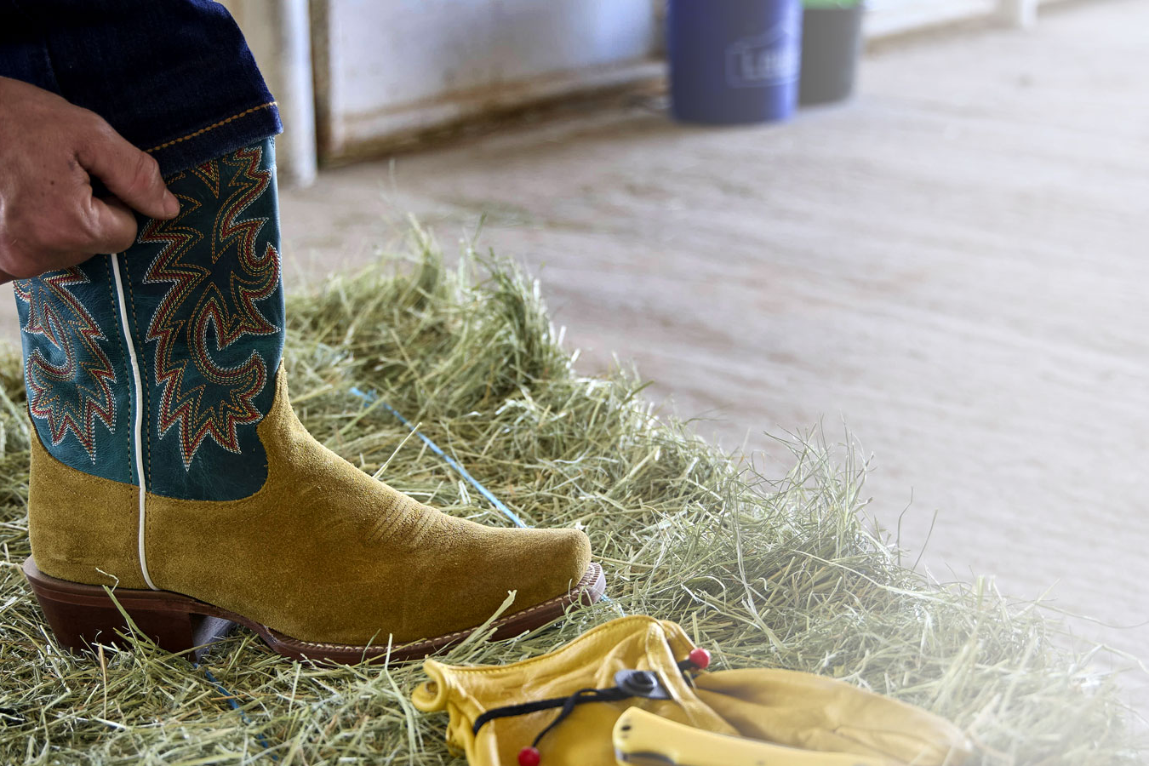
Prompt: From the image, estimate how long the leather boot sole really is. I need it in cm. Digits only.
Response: 30.4

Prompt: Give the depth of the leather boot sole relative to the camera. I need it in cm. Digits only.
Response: 101.5

